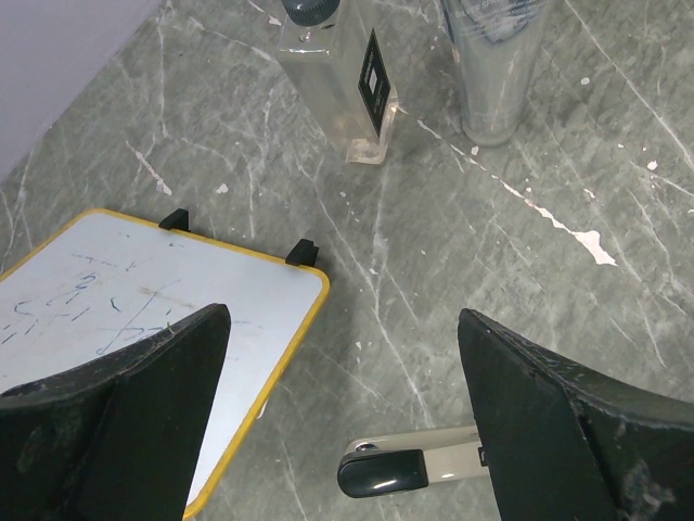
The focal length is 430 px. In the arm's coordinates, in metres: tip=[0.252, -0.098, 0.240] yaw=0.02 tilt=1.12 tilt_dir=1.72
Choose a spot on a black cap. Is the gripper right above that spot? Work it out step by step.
Black cap: pixel (301, 15)
Where the gripper would land: (420, 346)
Gap right in the picture ~ -0.046 m
Gap up in the picture ~ 0.191 m
Picture right, in the arm's axes = (cos(yaw), sin(yaw)) = (cos(0.02), sin(0.02)) = (1.000, 0.020)
Picture up, in the arm's axes = (-sin(yaw), cos(yaw)) = (-0.020, 1.000)
Move = gap right * picture right + gap up * picture up = -0.046 * (1.000, 0.020) + 0.191 * (-0.020, 1.000) = (-0.050, 0.190) m
Goal = tip + move = (0.252, -0.098) + (-0.050, 0.190) = (0.202, 0.092) m
Distance to move = sqrt((-0.050)**2 + 0.190**2) = 0.196 m
Lined up (within 0.02 m)? 0.196 >= 0.02, so no
